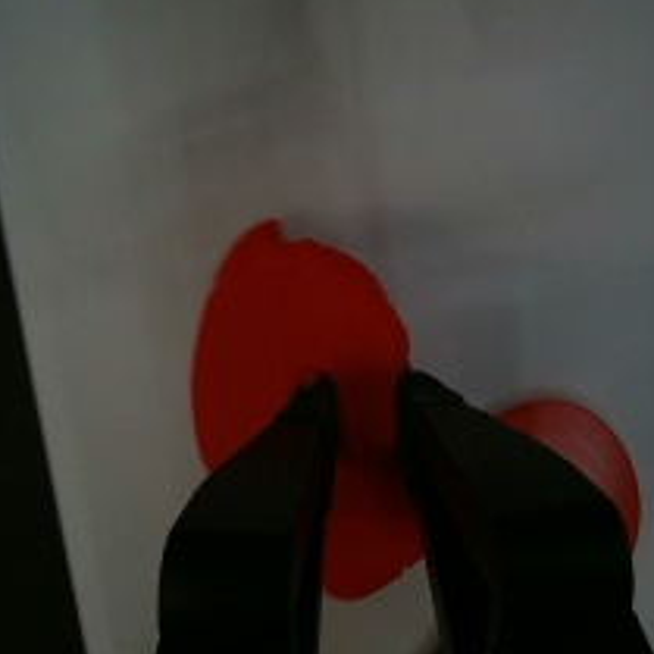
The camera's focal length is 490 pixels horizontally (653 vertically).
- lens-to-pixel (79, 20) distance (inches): 7
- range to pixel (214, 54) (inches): 7
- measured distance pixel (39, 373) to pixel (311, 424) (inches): 6
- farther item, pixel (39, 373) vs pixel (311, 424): pixel (39, 373)
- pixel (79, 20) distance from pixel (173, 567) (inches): 7
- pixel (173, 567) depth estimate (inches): 3
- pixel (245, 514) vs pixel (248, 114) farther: pixel (248, 114)
